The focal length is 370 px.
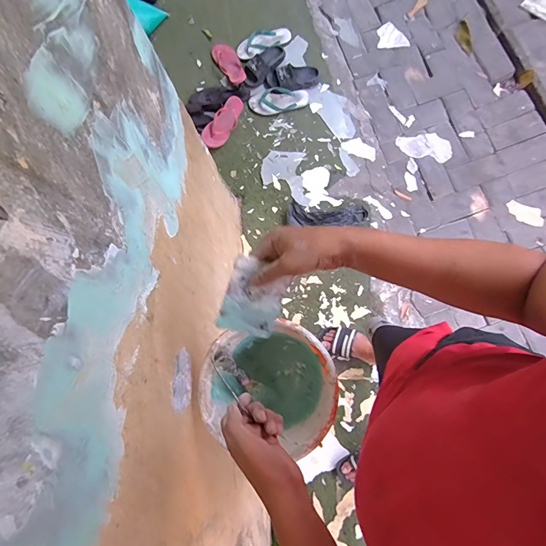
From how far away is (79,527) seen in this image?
351mm

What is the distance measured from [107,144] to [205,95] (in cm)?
128.2

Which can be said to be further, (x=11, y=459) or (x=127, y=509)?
(x=127, y=509)

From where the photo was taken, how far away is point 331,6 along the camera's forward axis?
1721mm

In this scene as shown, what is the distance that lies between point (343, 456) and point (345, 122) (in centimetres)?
133.8

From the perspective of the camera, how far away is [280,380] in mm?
796

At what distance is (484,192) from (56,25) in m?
1.566

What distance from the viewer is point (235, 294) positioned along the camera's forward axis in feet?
1.647

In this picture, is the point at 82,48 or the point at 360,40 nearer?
the point at 82,48

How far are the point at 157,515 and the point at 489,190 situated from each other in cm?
159.8

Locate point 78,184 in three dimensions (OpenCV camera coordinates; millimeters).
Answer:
(-216, -98, 414)

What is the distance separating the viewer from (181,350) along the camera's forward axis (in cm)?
67.4

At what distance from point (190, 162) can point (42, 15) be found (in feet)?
1.630

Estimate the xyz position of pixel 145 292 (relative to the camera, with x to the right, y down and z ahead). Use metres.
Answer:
(-0.187, 0.029, 0.546)

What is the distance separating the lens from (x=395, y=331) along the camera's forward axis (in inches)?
34.67

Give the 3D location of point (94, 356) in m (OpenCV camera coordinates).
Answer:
(-0.193, 0.091, 0.405)

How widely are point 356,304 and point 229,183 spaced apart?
71.1 cm

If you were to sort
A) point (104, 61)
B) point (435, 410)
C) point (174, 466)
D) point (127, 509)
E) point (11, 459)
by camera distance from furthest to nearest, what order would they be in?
point (174, 466) → point (104, 61) → point (127, 509) → point (435, 410) → point (11, 459)

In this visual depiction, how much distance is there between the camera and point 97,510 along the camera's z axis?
383mm

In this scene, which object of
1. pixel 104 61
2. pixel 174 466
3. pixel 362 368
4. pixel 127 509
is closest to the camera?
pixel 127 509

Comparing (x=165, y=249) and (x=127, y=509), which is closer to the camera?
(x=127, y=509)

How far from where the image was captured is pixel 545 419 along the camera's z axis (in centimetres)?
23.2

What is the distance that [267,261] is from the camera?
1.627ft
